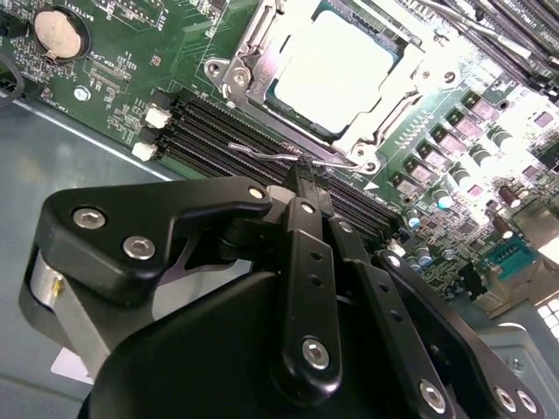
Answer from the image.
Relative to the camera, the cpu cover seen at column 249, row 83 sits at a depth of 0.161 meters.
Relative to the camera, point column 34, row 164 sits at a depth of 0.185 meters.
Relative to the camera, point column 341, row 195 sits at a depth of 0.196 meters.
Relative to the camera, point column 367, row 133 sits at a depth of 0.171 meters.
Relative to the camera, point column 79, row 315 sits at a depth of 0.067 meters.
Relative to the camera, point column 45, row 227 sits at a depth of 0.068 meters.
